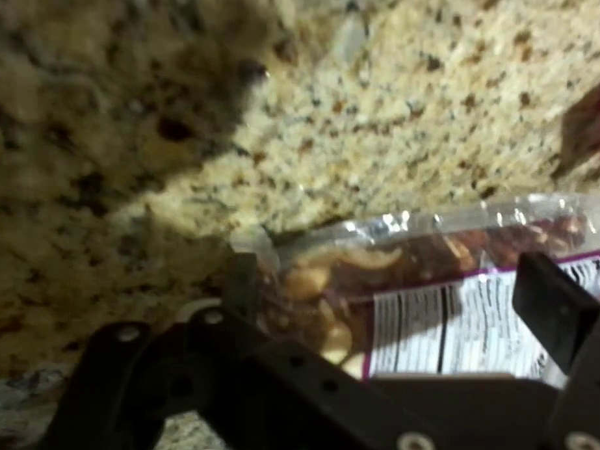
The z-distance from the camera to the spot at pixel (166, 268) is 0.180 meters.
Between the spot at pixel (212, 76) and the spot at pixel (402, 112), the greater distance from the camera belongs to the spot at pixel (402, 112).
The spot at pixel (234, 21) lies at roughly 0.120 meters from the camera.
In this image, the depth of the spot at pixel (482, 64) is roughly 0.165 meters.
